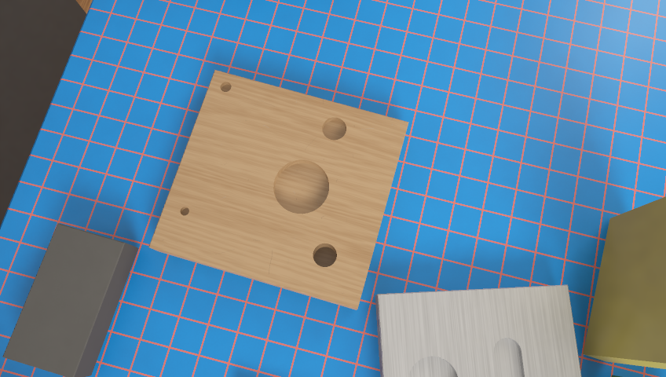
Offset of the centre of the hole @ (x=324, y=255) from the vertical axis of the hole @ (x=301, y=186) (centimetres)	4.2
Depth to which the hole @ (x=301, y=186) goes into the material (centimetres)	0.7
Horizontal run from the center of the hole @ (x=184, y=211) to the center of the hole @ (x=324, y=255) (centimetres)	8.3
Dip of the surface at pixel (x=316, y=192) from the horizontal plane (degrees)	0
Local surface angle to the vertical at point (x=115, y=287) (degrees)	0
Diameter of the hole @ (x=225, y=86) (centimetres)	0.7
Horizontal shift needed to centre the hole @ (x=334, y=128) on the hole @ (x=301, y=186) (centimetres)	4.0
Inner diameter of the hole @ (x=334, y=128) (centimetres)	1.4
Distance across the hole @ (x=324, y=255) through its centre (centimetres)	1.3
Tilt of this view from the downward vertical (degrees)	14
